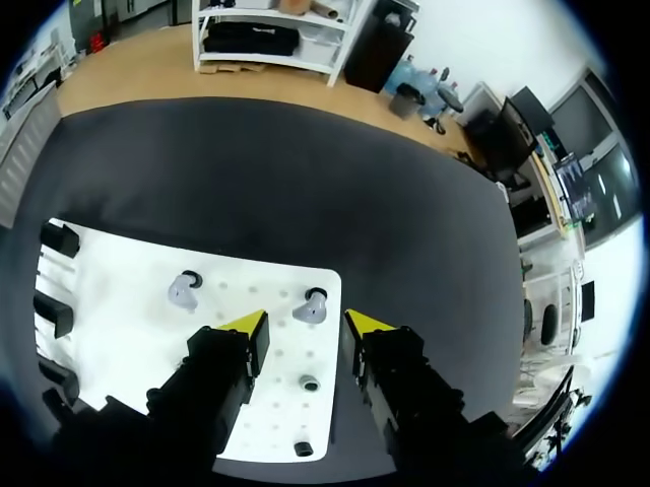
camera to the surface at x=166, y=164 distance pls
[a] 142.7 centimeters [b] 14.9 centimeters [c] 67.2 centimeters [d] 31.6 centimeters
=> b
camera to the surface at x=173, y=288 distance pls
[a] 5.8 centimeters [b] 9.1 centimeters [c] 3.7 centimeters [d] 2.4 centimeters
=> b
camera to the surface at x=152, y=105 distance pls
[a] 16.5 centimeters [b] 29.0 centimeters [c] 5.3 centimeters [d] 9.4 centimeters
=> a
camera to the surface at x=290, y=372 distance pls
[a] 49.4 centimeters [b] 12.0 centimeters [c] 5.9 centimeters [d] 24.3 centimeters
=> b
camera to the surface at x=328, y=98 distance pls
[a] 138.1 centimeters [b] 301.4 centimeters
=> a
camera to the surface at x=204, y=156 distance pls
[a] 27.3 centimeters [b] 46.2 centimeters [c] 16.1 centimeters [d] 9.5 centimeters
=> c
